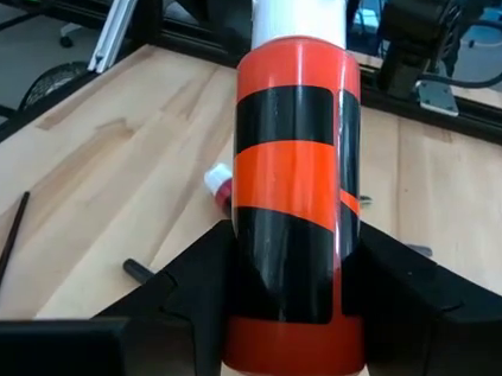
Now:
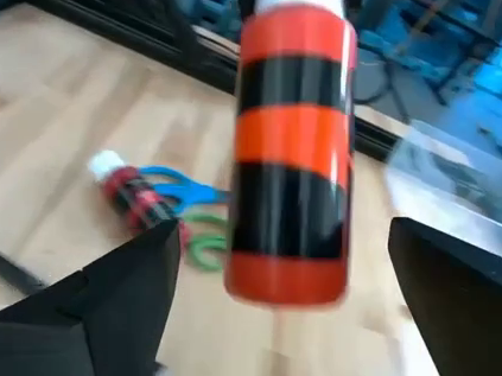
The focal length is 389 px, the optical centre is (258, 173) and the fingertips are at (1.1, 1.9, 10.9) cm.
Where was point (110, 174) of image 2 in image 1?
[223, 186]
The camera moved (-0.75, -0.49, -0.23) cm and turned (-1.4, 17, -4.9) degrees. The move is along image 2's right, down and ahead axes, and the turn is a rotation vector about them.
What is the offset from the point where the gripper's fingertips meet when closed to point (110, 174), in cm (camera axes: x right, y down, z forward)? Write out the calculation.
In image 1: (223, 186)
Lens distortion: small
Without the rotation = (223, 186) rotated by (1.4, -17, 4.9) degrees = (99, 169)
Disparity in x = 99 - 110 = -11 px
Pixels from centre = 99 - 258 = -159 px
Depth = (focal length * move right - pixels from centre * move ahead) / disparity = (389 * (-0.75) - (-159) * (-0.23)) / (-11) = (-291.75 - 36.57) / (-11) = -328.32 / (-11) = 29.8 cm
Right of the camera = (x - centre x) * depth / focal length = (110 - 258) * 29.8 / 389 = -11.3 cm
Down from the camera = (y - centre y) * depth / focal length = (174 - 173) * 29.8 / 389 = 0.1 cm
From the fingertips = (right, down, depth) - fingertips = (-11.3, 0.1, 29.8) - (1.1, 1.9, 10.9) = (-12.4, -1.8, 18.9) cm
Would the fingertips close on that exact spot? no
